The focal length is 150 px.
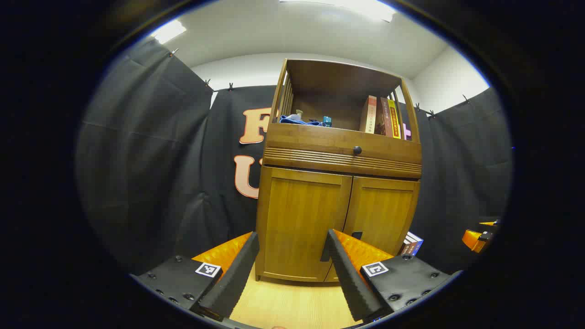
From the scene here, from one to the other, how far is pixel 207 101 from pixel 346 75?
1.179m

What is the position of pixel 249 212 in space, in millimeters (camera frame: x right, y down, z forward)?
(-310, 387, 997)

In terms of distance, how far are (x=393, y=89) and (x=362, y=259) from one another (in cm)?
91.0

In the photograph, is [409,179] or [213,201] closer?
[409,179]

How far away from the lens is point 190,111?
0.878 m

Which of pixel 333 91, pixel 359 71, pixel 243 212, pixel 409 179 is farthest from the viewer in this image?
pixel 243 212

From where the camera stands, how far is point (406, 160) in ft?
1.265

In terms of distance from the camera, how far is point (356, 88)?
0.688 m

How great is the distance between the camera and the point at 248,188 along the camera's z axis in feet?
3.238

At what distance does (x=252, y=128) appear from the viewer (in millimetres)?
1037

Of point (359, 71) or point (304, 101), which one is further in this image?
point (304, 101)

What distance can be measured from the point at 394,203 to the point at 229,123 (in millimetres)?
1229

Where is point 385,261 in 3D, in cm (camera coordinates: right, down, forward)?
(6.7, 7.8, 6.7)

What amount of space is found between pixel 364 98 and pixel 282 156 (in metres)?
0.752

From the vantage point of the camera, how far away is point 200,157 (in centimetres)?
100.3

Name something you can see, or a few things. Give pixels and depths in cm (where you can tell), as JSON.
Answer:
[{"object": "wooden shoe cabinet", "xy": [338, 192], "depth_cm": 41.9}, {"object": "blue cloth", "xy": [297, 121]}, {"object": "dark knob", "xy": [357, 150], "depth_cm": 40.0}]

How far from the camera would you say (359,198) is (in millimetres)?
400

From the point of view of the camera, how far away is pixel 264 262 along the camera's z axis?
44.2 centimetres
